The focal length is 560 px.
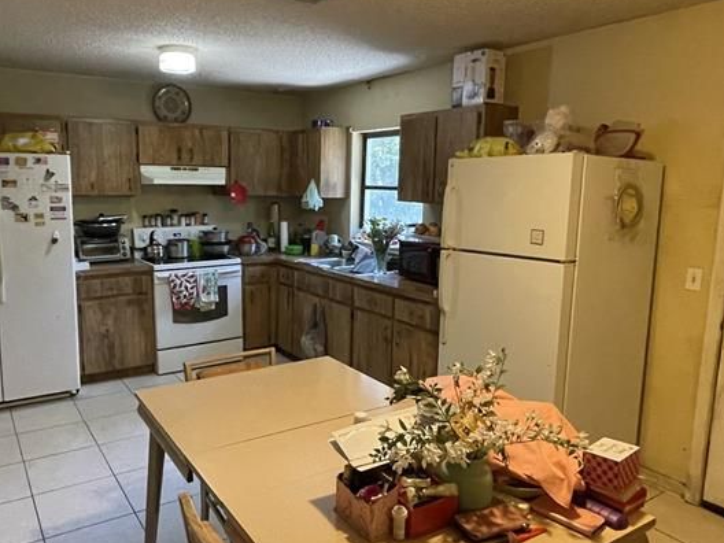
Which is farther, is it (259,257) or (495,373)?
(259,257)

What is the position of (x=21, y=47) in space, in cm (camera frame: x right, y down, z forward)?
(-219, -144, 332)

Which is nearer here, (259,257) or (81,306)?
(81,306)

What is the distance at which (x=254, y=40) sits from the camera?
324 centimetres

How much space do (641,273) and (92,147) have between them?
389 cm

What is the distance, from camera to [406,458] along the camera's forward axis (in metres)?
1.26

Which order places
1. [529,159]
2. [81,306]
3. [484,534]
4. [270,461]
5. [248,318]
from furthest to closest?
[248,318] → [81,306] → [529,159] → [270,461] → [484,534]

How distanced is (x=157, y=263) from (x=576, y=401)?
315cm

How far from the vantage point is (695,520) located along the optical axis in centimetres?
279

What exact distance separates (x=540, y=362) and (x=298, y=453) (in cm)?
148

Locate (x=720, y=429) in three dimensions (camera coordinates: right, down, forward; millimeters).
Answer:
(1671, 748, 2833)

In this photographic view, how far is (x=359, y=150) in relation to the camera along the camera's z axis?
16.3ft

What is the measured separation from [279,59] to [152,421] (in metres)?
2.74

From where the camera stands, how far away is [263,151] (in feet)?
16.6

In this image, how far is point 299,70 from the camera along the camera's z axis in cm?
414

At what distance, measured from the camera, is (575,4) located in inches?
108

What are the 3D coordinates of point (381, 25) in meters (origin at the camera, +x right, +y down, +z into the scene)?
(0.09, -1.32, 2.98)

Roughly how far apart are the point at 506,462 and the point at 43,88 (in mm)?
4344

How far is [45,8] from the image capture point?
2585 mm

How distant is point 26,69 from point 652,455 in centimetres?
487

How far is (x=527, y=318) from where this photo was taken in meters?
2.78

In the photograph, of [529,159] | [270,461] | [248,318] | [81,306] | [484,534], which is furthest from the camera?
[248,318]

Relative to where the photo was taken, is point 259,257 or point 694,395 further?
point 259,257
